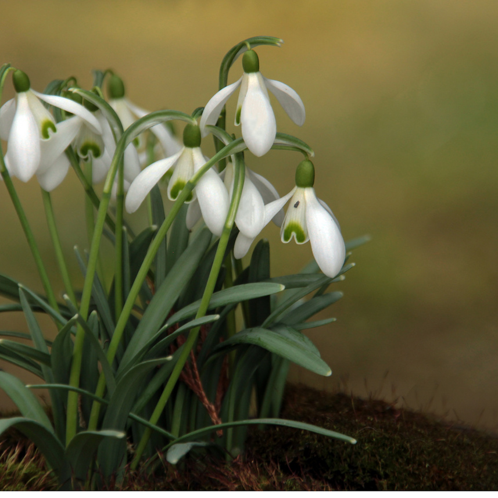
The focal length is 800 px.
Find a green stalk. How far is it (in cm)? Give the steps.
Pixel: (93, 257)
Opposite edges: (67, 441), (111, 109)
Size in the image = √((111 - 67)² + (441 - 109)²) = 335 px
Actual size ≈ 10.9 cm
Distance from the camera = focal length × actual size / size in the image = 800 × 10.9 / 335 = 26.0 cm
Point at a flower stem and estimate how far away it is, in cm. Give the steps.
Pixel: (202, 308)
Opposite edges: (133, 469), (242, 153)
Size in the image = √((242 - 133)² + (469 - 153)²) = 334 px
Actual size ≈ 10.6 cm
Distance from the camera = focal length × actual size / size in the image = 800 × 10.6 / 334 = 25.4 cm
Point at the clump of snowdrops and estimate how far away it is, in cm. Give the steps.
Pixel: (158, 279)
Opposite edges: (101, 486), (239, 43)
Size in the image = √((239 - 101)² + (486 - 43)²) = 464 px
Actual size ≈ 15.7 cm
Distance from the camera = focal length × actual size / size in the image = 800 × 15.7 / 464 = 27.1 cm
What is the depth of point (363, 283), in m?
0.385
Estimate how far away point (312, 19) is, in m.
0.390
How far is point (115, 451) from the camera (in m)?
0.275
